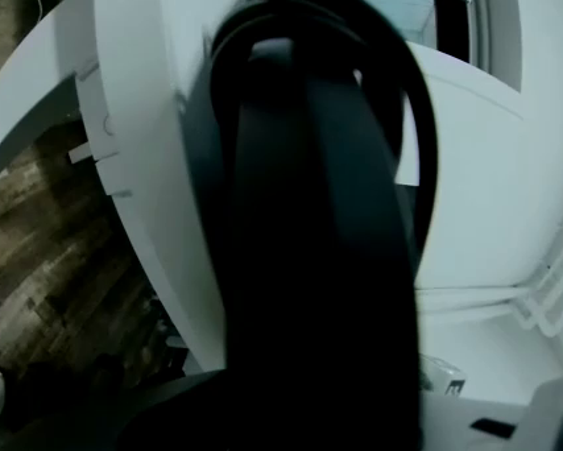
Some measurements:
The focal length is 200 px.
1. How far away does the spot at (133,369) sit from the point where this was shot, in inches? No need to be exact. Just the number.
25
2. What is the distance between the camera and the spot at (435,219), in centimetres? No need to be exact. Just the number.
79
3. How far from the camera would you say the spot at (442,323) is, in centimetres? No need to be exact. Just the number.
106
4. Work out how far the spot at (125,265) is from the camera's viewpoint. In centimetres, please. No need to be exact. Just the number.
77
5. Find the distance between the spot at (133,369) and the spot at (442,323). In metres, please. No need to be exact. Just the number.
1.90
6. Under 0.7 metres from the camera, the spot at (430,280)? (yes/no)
no
